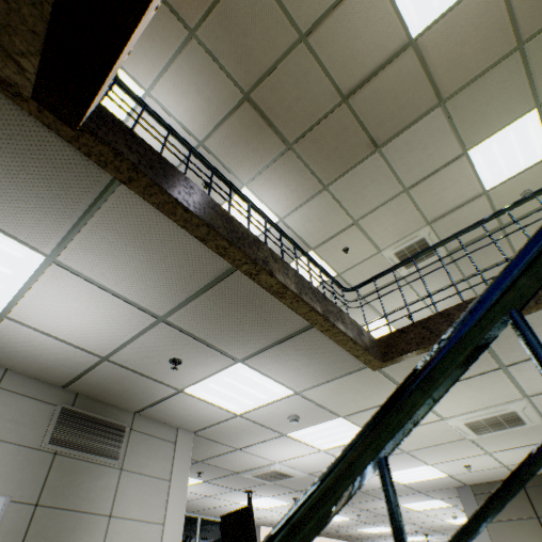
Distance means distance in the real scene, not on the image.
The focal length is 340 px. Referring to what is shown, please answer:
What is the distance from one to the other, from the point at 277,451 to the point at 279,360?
2.99 meters

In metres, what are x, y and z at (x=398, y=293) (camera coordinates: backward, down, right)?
(-8.23, 0.57, 2.97)

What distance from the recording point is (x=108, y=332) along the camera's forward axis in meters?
3.11

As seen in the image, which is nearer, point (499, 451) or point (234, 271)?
point (234, 271)

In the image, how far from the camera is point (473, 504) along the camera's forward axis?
7.11m

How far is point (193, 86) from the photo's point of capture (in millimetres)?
4941

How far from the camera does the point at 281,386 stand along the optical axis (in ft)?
13.0

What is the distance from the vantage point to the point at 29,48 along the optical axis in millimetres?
1334

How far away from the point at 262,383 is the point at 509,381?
9.26ft

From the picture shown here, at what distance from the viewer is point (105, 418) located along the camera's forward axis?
4.05 m

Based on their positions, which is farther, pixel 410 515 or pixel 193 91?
pixel 410 515

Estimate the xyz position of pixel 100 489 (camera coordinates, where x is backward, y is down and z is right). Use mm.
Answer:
(-3631, 2502, -1955)

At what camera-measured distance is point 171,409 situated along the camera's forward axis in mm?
4342

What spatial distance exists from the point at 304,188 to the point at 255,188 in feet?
2.83

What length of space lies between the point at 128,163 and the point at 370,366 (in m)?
2.91

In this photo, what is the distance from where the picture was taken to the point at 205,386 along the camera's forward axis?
3923 mm

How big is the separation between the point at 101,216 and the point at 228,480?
22.0 feet

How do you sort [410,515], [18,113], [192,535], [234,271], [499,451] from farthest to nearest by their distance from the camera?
1. [410,515]
2. [192,535]
3. [499,451]
4. [234,271]
5. [18,113]

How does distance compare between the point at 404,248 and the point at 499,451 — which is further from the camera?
the point at 404,248

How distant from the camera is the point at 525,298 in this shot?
594 millimetres

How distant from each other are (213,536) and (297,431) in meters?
7.51

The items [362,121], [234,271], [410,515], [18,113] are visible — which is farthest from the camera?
[410,515]

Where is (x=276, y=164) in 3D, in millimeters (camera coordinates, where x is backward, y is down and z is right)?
(-5822, -1743, 74)
